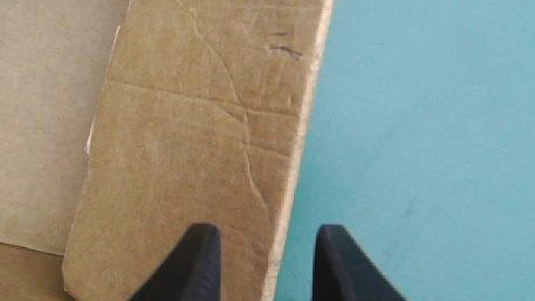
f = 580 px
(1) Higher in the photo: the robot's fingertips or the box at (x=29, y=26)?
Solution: the box at (x=29, y=26)
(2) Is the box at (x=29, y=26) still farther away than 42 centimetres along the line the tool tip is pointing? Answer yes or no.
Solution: no
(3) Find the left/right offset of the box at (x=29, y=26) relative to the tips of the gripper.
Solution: left by 118 millimetres
